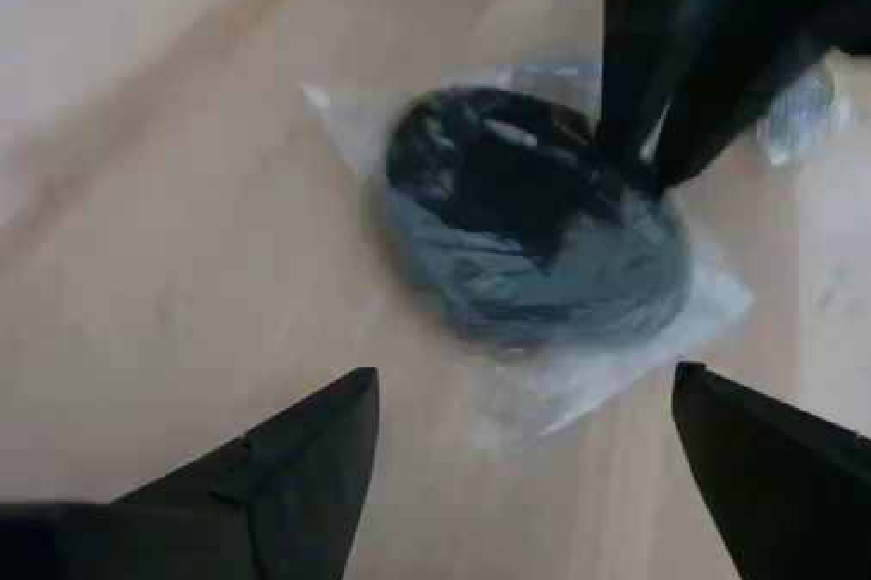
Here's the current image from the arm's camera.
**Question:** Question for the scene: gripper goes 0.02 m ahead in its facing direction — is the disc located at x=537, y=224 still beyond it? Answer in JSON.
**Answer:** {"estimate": true}

